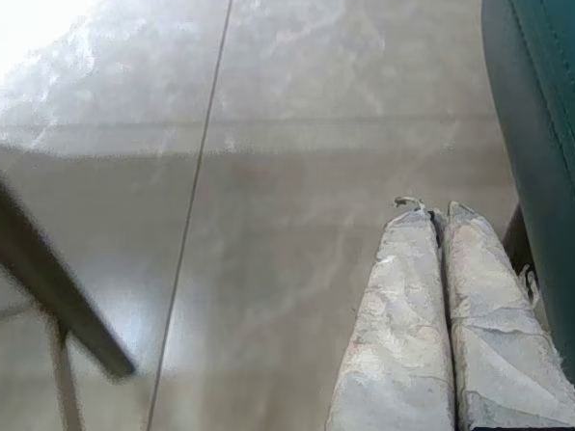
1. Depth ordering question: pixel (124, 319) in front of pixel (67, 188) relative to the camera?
Yep.
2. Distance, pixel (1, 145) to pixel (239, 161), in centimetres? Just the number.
39.6
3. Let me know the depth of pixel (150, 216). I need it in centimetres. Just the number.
98.7
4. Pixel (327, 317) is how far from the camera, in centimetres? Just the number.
83.9
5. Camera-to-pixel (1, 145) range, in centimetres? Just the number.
111.5
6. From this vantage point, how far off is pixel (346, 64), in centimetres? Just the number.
118.1
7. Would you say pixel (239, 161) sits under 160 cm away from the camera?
Yep.
